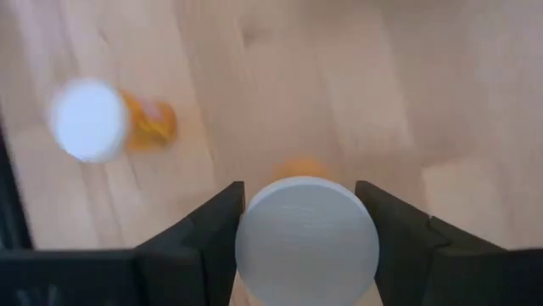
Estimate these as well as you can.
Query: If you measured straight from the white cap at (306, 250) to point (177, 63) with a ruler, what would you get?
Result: 7.1 in
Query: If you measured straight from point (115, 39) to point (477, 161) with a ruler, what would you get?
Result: 10.9 in
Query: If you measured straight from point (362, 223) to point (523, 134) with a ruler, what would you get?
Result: 6.3 in
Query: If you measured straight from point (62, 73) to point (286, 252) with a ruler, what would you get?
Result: 9.9 in
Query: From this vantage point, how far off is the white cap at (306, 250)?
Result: 3.2 in
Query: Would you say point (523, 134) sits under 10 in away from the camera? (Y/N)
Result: Y
